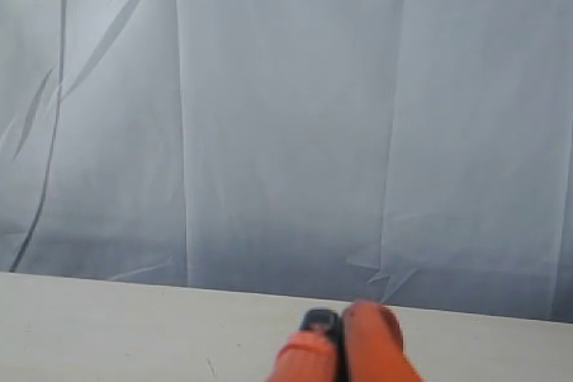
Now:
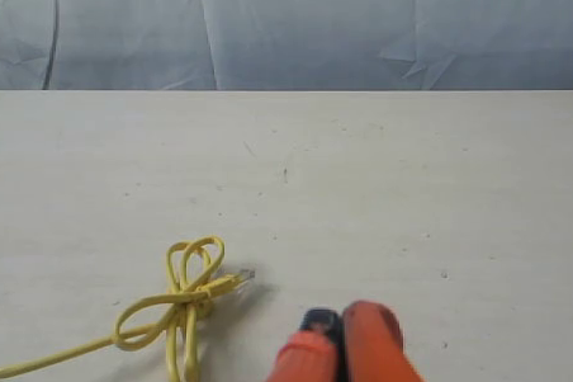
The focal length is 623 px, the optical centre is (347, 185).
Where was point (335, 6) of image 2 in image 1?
[309, 215]
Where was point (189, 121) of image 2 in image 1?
[157, 325]
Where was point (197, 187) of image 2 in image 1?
out of view
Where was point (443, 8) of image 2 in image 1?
[407, 227]
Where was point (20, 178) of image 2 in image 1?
out of view
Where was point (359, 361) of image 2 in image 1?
on the gripper
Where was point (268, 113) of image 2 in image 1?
[234, 321]
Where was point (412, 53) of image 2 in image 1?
[377, 263]
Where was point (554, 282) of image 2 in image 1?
out of view
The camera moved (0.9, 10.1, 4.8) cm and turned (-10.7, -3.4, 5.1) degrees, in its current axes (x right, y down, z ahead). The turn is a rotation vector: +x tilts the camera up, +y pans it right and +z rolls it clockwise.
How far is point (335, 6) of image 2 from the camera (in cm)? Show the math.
In image 1: (309, 215)
Lens distortion: small
Without the rotation = (309, 215) rotated by (10.7, 3.4, -5.1) degrees = (344, 100)
Disparity in y = 100 − 6 = 94 px
Pixels from centre = 100 − 185 = -85 px
Depth = (focal length × move down − pixels from centre × move ahead) ÷ disparity = (623 × 10.1 − (-85) × 4.8) ÷ 94 = (6292.3 − (-408)) ÷ 94 = 6700.3 ÷ 94 = 71.3 cm
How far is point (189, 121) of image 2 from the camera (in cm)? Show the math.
In image 1: (157, 325)
Lens distortion: small
Without the rotation = (157, 325) rotated by (10.7, 3.4, -5.1) degrees = (209, 219)
Disparity in y = 219 − 121 = 98 px
Pixels from centre = 219 − 185 = 34 px
Depth = (focal length × move down − pixels from centre × move ahead) ÷ disparity = (623 × 10.1 − 34 × 4.8) ÷ 98 = (6292.3 − 163.2) ÷ 98 = 6129.1 ÷ 98 = 62.5 cm
